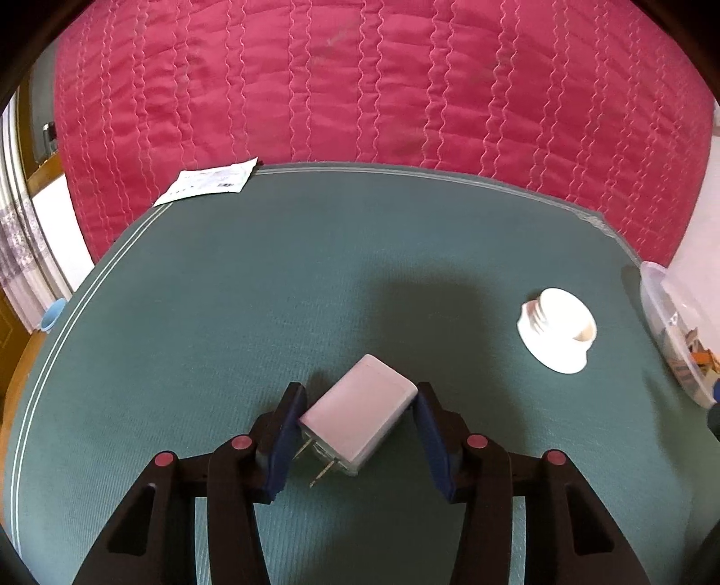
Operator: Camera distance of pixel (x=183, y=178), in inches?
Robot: 13.1 in.
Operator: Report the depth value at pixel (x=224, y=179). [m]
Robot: 0.318 m.
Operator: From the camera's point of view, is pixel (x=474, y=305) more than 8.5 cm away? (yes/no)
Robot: Yes.
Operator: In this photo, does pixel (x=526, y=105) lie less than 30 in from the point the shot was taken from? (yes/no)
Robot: Yes.
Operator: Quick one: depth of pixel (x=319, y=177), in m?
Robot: 0.325 m.
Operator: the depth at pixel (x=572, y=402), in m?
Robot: 0.130 m.
